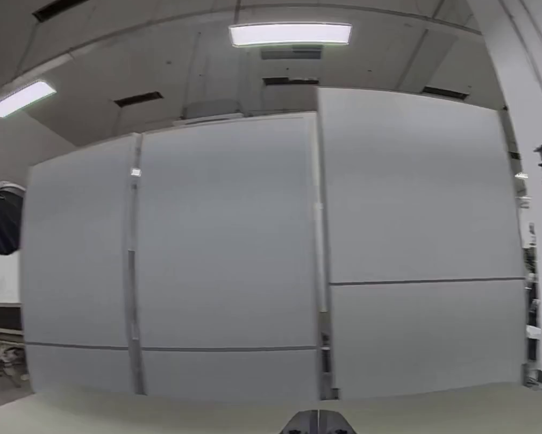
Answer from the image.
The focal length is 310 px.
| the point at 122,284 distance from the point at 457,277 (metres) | 1.81 |
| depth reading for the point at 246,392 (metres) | 1.36 |
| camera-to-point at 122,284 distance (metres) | 1.55 |
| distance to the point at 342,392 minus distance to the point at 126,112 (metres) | -6.21 |
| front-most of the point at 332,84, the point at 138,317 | point at 138,317 |
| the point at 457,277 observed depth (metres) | 1.38 |
